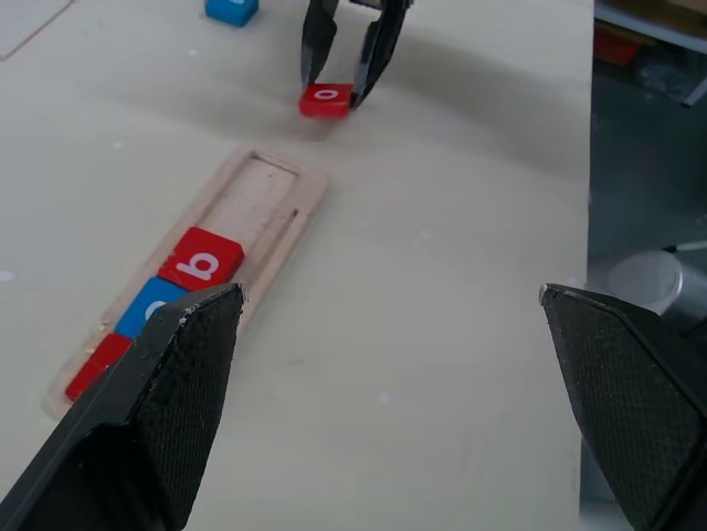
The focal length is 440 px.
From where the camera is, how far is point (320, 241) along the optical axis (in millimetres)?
226

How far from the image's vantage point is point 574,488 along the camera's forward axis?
0.185 meters

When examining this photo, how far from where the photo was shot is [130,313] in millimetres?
188

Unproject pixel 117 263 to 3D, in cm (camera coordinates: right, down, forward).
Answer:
(-10.9, -0.2, 20.1)

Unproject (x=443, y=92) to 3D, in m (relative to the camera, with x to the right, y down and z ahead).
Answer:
(0.061, -0.119, 0.295)

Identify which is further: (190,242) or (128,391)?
(190,242)

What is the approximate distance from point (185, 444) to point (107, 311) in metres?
0.145

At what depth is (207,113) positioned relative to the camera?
25.1cm

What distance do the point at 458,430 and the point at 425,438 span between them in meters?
0.016

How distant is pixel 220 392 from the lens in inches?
3.37

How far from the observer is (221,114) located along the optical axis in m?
0.253

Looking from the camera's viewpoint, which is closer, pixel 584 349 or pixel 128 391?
pixel 128 391

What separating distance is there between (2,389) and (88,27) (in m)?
0.223

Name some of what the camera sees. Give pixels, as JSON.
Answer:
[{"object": "blue block", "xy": [232, 9]}]

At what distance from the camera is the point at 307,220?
0.231 meters

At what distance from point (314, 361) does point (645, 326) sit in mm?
146

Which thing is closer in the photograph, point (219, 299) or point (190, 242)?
point (219, 299)

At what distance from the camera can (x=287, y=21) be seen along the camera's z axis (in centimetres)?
30.3
